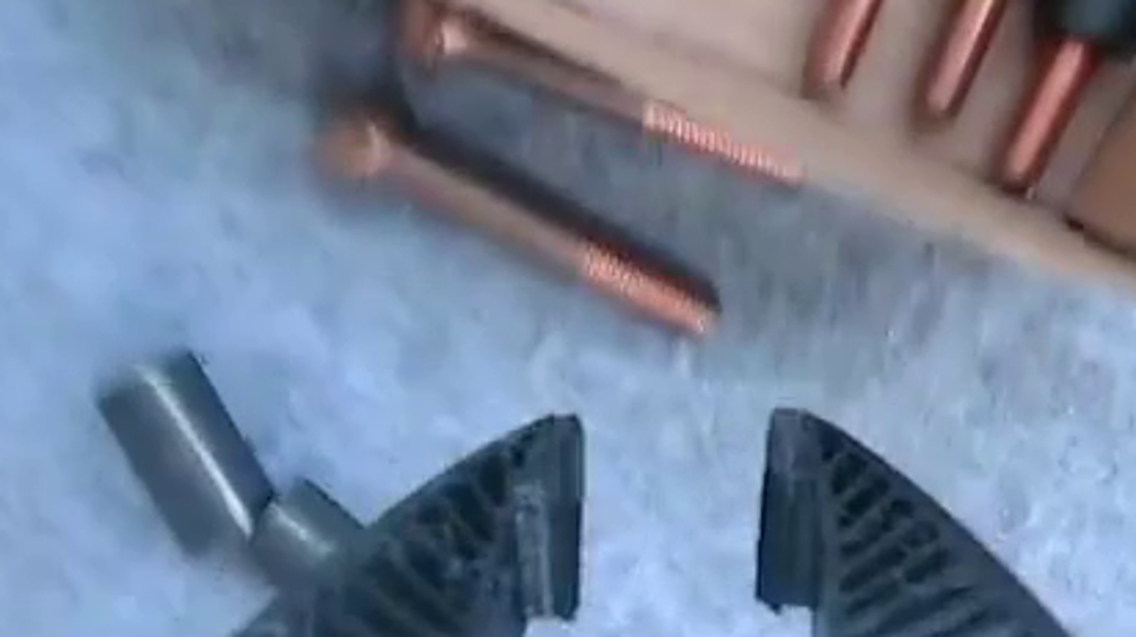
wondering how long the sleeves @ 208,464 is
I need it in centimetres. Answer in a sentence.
The overall length of the sleeves @ 208,464 works out to 3.7 centimeters.
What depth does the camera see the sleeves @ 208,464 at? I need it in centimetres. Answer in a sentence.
Seen from the camera, the sleeves @ 208,464 lies at a depth of 22.3 centimeters.
